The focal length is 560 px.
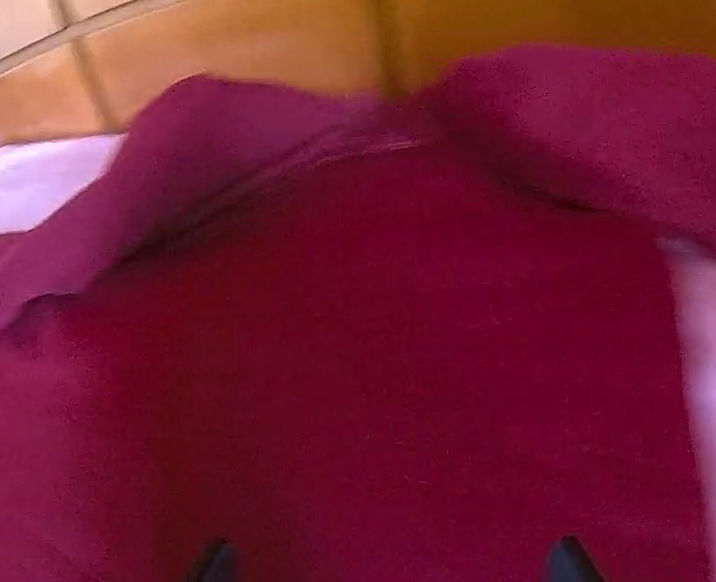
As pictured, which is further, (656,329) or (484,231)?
(484,231)

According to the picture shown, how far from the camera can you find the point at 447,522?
16.3 centimetres

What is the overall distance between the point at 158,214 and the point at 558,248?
0.23 metres

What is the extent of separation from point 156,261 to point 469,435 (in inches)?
8.43

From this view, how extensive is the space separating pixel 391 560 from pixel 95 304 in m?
0.23

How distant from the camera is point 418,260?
26.9 cm

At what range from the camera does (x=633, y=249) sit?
0.828 feet

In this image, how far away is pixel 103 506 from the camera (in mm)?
190

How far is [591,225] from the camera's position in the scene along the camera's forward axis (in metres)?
0.27

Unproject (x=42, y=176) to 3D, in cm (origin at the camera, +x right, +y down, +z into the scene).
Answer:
(-33.1, -13.6, 52.6)

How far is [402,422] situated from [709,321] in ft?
0.45

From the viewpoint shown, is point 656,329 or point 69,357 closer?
point 656,329

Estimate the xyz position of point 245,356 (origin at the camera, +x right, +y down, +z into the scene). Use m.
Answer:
(-0.048, 0.027, 0.238)

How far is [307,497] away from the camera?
179mm

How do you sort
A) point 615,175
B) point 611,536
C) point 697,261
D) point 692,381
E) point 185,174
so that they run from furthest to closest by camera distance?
point 185,174 → point 615,175 → point 697,261 → point 692,381 → point 611,536

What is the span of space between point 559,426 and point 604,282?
0.09m

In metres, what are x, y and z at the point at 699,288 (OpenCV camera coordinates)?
(0.154, -0.008, 0.224)

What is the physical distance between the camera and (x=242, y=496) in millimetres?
184

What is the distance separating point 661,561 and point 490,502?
5.9 centimetres

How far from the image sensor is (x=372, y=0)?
0.49m

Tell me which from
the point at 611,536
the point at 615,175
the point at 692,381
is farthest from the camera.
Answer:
the point at 615,175

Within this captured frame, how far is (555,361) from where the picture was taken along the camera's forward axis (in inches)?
8.13

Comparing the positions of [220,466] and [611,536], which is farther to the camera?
[220,466]
